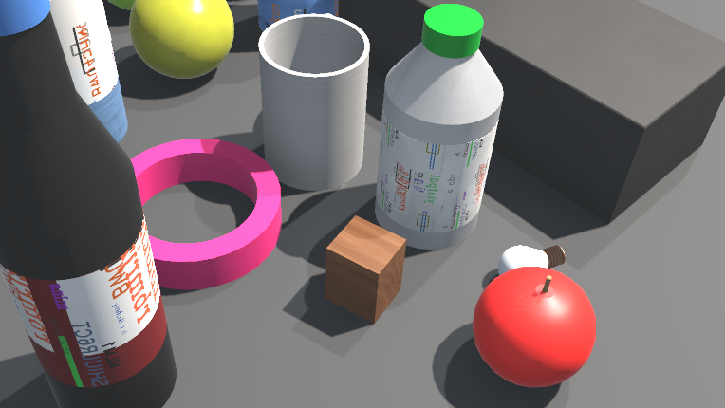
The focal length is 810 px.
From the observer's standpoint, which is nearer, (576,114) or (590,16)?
(576,114)

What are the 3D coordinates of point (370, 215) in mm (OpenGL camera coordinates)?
(5, -7, -502)

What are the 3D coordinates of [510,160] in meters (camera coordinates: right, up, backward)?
(0.099, 0.029, -0.543)

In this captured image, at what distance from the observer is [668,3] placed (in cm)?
69.9

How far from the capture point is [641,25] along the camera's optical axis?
525 mm

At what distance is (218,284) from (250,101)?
0.170m

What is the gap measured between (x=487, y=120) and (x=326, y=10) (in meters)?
0.230

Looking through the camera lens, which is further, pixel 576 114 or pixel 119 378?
pixel 576 114

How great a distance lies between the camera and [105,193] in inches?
11.78

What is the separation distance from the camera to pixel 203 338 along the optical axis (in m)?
0.431

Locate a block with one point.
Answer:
(364, 268)

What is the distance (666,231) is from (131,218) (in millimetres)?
337

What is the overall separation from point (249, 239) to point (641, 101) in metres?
0.238

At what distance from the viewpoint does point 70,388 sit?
1.194 ft

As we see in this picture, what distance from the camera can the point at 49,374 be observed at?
0.364 m

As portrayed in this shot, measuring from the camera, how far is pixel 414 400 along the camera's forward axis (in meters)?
0.410

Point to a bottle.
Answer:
[62, 211]

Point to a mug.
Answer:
(314, 104)

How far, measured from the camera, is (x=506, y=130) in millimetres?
532
